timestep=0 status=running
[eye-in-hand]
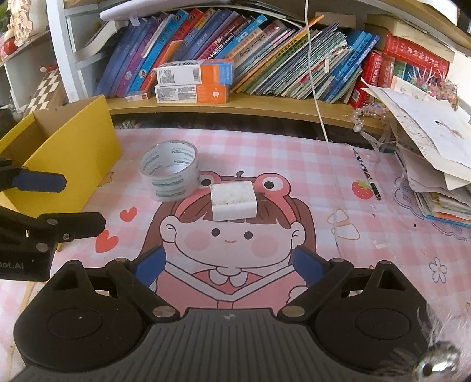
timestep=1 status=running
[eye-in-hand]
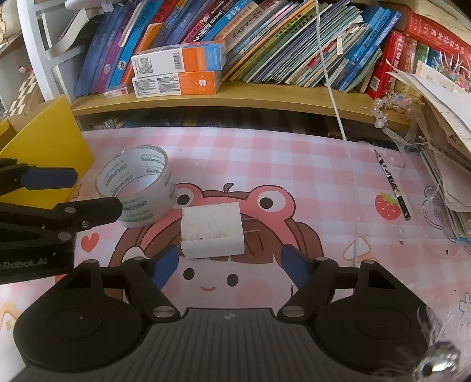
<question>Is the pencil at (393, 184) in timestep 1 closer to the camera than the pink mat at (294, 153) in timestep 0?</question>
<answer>Yes.</answer>
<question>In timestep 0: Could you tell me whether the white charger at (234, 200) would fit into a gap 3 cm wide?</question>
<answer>No.</answer>
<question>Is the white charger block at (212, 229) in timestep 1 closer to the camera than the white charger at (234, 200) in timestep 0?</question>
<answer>Yes.</answer>
